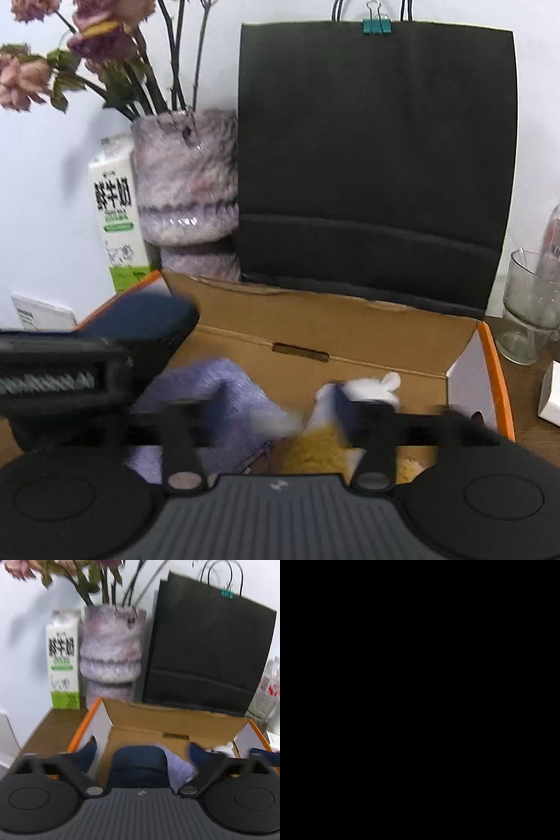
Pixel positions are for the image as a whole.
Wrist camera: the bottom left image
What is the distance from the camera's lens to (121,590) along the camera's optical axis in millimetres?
317

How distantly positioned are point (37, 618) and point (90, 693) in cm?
28.8

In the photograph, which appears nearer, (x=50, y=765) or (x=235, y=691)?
(x=50, y=765)

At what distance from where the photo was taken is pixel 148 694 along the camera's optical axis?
12.99 inches

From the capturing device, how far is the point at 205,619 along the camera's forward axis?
263 mm

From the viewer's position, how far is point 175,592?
24.2 centimetres

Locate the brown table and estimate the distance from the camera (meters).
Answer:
(57, 723), 0.321 meters

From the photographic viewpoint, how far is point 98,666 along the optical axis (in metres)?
0.29

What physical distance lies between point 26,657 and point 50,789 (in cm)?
51.2

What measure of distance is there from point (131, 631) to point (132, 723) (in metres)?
0.18

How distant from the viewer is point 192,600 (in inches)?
9.77

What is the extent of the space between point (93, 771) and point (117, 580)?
0.996 ft

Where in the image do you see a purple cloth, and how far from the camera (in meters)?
[178, 767], 0.236 meters

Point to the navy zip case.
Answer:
(140, 769)

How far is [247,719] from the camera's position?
30.1cm

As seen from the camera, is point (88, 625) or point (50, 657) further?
point (50, 657)

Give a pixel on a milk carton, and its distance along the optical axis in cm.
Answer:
(63, 663), 31.5 cm

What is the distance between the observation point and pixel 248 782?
5.4 cm

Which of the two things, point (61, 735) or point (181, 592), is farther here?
point (61, 735)

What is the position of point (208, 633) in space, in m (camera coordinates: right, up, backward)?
(0.132, 0.130, -0.273)

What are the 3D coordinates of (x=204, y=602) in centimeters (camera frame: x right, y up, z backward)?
(12.2, 18.7, -24.9)

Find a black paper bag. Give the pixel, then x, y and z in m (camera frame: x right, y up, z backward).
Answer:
(208, 646), at (0.135, 0.106, -0.284)

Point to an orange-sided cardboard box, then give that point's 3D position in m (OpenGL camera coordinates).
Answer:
(176,723), at (0.074, -0.048, -0.318)
